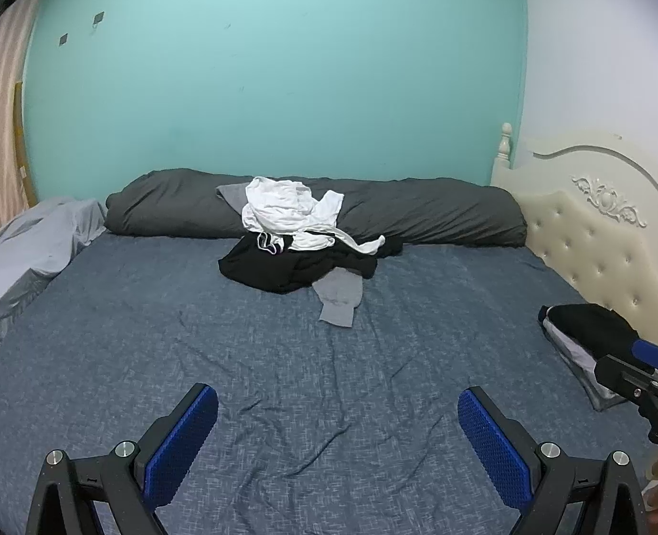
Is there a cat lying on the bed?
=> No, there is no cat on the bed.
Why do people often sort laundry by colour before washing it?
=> Sorting helps stop dye from dark clothes staining lighter ones.
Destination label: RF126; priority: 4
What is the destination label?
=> RF126
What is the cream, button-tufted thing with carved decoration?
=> A padded headboard
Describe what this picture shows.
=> Two black gripper arms with blue pads reach over a bed that has a pile of crumpled clothes in the middle and a folded stack at the right.
At what distance from the camera does the white garment at (288, 211) appear? Roughly is fine. Say it as you would aloud.
=> ninety-two centimetres
How far away from the viewer does the black garment at (288, 270) sit? Roughly is fine. Say it as you would aloud.
=> seventy-six centimetres
What's the z-distance of the long dark grey bolster at (431, 211) from the camera? Roughly is fine. Say it as you would aloud.
=> one hundred six centimetres
